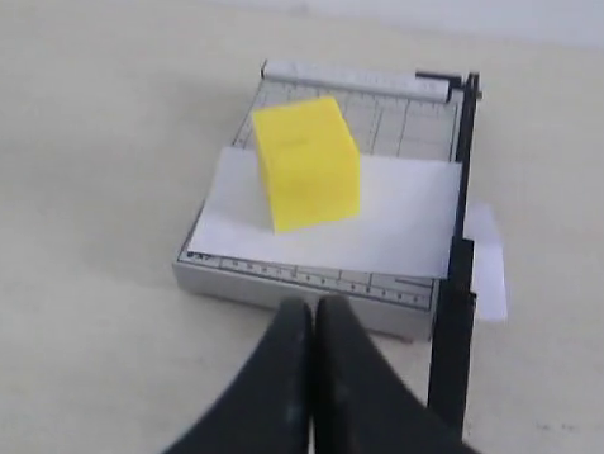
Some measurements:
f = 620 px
depth to the point at 348,337 (mm):
100
the point at 308,112 camera depth (mm):
424
the point at 499,197 range from camera (mm):
495
farther from viewpoint the point at 320,433 vs the point at 383,435:
point at 320,433
the point at 510,350 to the point at 383,435 dist (mm):
368
Euclidean the point at 129,435–the point at 499,197 (mm):
317
